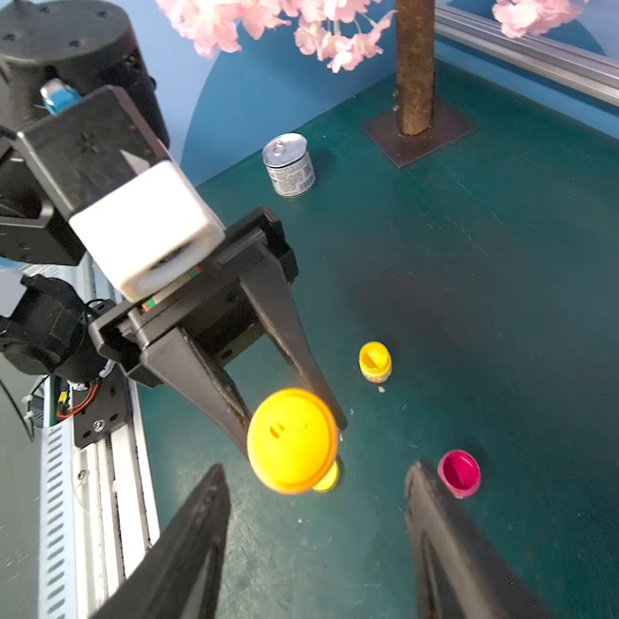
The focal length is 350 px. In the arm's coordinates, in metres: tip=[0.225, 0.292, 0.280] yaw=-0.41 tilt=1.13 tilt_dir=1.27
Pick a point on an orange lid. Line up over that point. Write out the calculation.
Orange lid: at (292, 439)
Going straight down, the gripper lands at: (380, 549)
Gap right in the picture ~ -0.013 m
Gap up in the picture ~ 0.018 m
Picture right, in the arm's axes = (cos(yaw), sin(yaw)) = (cos(-0.41), sin(-0.41)) = (0.917, -0.399)
Picture up, in the arm's axes = (-sin(yaw), cos(yaw)) = (0.399, 0.917)
Move = gap right * picture right + gap up * picture up = -0.013 * (0.917, -0.399) + 0.018 * (0.399, 0.917) = (-0.005, 0.022) m
Target = tip + move = (0.225, 0.292) + (-0.005, 0.022) = (0.220, 0.314) m
Distance to move = sqrt((-0.005)**2 + 0.022**2) = 0.023 m
Lined up before moving (within 0.02 m)? 0.023 >= 0.02, so no
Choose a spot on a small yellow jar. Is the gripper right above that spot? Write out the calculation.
Small yellow jar: at (375, 362)
Going straight down, the gripper lands at: (380, 549)
Gap right in the picture ~ 0.013 m
Gap up in the picture ~ 0.150 m
Picture right, in the arm's axes = (cos(yaw), sin(yaw)) = (cos(-0.41), sin(-0.41)) = (0.917, -0.399)
Picture up, in the arm's axes = (-sin(yaw), cos(yaw)) = (0.399, 0.917)
Move = gap right * picture right + gap up * picture up = 0.013 * (0.917, -0.399) + 0.150 * (0.399, 0.917) = (0.072, 0.132) m
Target = tip + move = (0.225, 0.292) + (0.072, 0.132) = (0.297, 0.424) m
Distance to move = sqrt(0.072**2 + 0.132**2) = 0.150 m
Lined up (within 0.02 m)? 0.150 >= 0.02, so no
